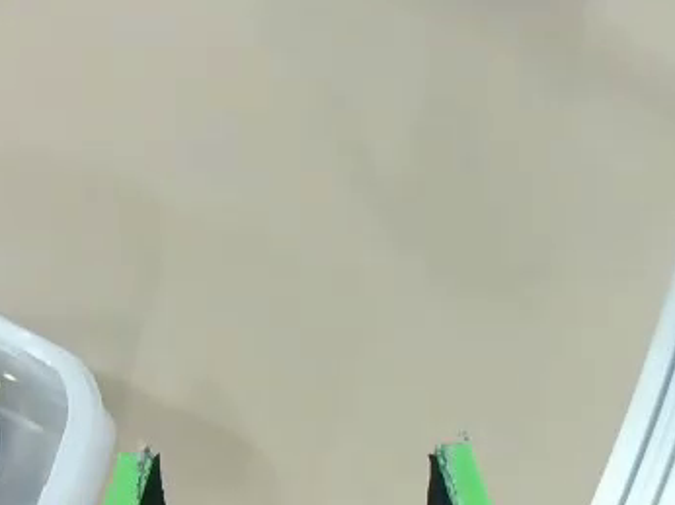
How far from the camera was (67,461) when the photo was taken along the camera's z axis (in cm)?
30.7

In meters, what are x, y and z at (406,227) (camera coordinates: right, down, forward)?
(0.046, -0.017, 0.465)

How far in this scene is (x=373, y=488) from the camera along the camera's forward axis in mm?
408

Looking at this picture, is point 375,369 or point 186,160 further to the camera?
point 186,160

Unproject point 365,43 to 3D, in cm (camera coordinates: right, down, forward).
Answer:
(2.2, -15.6, 51.4)

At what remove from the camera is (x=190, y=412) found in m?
0.423

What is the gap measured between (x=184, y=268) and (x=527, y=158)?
0.810 feet

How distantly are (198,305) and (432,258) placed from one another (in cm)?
15.4

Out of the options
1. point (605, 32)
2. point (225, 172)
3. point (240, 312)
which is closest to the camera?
point (240, 312)

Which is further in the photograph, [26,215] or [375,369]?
[26,215]

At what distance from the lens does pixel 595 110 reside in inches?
19.58

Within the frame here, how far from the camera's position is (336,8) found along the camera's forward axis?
52.6 cm

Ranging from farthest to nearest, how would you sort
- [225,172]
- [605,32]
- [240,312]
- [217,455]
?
[605,32]
[225,172]
[240,312]
[217,455]

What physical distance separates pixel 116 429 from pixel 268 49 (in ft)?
0.960

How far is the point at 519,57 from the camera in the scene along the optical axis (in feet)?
1.680

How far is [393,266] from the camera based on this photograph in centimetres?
45.6

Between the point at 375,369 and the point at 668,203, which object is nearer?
the point at 375,369

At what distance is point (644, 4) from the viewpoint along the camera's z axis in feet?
1.753

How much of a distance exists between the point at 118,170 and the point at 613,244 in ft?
1.139

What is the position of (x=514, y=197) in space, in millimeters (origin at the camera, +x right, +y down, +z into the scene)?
(120, -38, 472)

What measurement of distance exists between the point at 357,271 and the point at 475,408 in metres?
0.114

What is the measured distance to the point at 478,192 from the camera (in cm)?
47.4

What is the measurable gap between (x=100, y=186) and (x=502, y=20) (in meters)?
0.327
